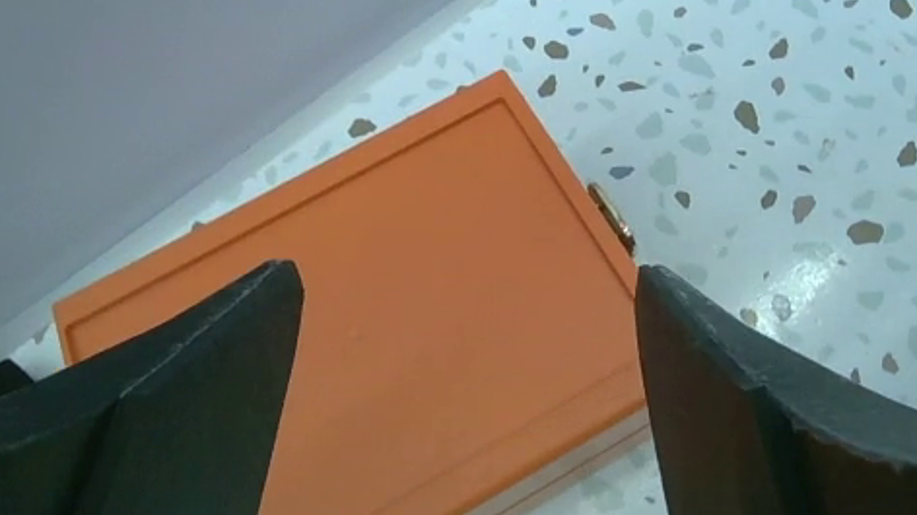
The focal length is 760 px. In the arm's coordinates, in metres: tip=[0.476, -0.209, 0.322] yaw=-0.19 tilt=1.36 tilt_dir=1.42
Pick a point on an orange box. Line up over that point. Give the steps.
Orange box: pixel (467, 368)
Spot straight below the gripper: (546, 425)
Gap right in the picture ≈ -0.031 m
Gap up in the picture ≈ 0.023 m
Picture right, in the arm's axes = (cos(yaw), sin(yaw)) = (cos(-0.19), sin(-0.19)) = (0.982, -0.189)
Picture up, in the arm's axes = (-sin(yaw), cos(yaw)) = (0.189, 0.982)
Move = gap right × picture right + gap up × picture up = -0.031 × (0.982, -0.189) + 0.023 × (0.189, 0.982) = (-0.026, 0.028) m
Target = tip + move = (0.476, -0.209) + (-0.026, 0.028) = (0.450, -0.181) m
Length of the move = √((-0.026)² + 0.028²) = 0.038 m
Lined up already (within 0.02 m)? 0.038 ≥ 0.02, so no
